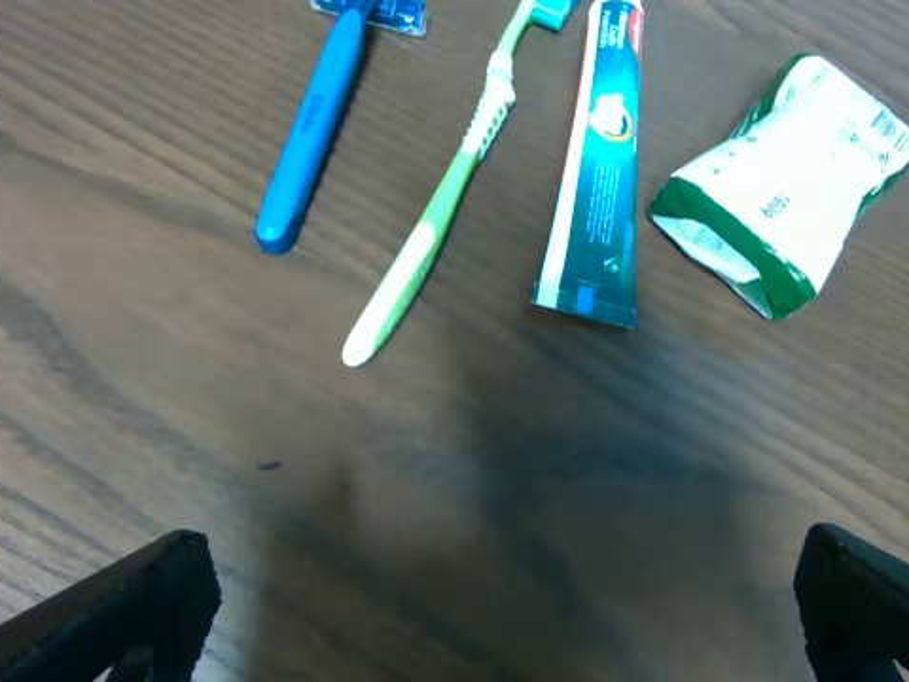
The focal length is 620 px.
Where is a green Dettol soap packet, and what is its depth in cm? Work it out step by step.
Pixel: (758, 207)
Opposite edges: (732, 137), (849, 230)
Apparent span = √((849 − 732)² + (230 − 137)²) = 149 px
Real span ≈ 4.6 cm
Depth = focal length × real span / apparent span = 620 × 4.6 / 149 = 19.1 cm
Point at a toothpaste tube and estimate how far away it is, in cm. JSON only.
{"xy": [586, 281], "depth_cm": 19.1}
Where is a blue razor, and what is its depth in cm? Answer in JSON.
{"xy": [328, 82], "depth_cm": 20.2}
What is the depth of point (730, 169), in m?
0.186
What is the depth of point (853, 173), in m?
0.195
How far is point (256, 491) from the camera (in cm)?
16.3
